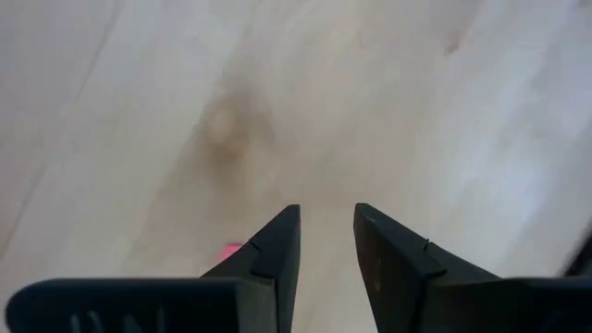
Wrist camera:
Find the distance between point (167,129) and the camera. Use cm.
13.1 cm
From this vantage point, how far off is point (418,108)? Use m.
0.149 m
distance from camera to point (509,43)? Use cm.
15.2 cm
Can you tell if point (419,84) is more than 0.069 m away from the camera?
yes
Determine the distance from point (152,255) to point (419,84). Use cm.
15.2 cm
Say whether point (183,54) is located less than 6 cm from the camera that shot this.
no
